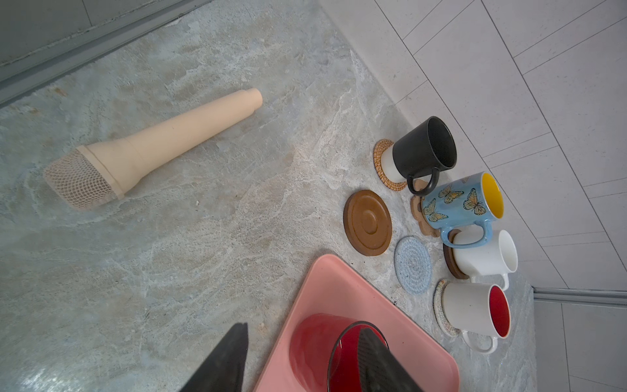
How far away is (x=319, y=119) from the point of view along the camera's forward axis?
15.42 inches

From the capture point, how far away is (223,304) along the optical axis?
25.2 cm

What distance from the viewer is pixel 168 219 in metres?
0.24

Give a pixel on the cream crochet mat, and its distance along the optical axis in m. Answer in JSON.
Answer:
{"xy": [439, 305], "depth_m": 0.444}

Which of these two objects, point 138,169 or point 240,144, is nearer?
point 138,169

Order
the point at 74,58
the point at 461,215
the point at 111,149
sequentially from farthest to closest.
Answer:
1. the point at 461,215
2. the point at 74,58
3. the point at 111,149

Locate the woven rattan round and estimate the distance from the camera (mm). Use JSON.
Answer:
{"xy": [381, 159], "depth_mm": 441}

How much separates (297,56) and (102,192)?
35.9 cm

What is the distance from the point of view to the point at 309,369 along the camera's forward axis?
0.23 metres

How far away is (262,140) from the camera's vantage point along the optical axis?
12.71 inches

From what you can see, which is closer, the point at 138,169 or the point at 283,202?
the point at 138,169

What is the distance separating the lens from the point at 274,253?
0.968 feet

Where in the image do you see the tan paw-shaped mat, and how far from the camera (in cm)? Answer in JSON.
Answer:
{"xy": [415, 206], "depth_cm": 47.4}

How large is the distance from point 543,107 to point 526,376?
63.5 cm

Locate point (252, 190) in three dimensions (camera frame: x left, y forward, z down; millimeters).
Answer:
(69, 299, -22)

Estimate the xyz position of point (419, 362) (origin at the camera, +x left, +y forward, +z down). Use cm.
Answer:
(-20.7, 38.8, 25.5)

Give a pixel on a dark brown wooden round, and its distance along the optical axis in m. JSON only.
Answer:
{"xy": [449, 265], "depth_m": 0.495}

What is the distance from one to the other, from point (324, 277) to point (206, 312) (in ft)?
0.53

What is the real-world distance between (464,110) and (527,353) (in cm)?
65.5

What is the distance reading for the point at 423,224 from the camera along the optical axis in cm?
47.6

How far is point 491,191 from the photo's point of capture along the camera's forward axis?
0.43 m
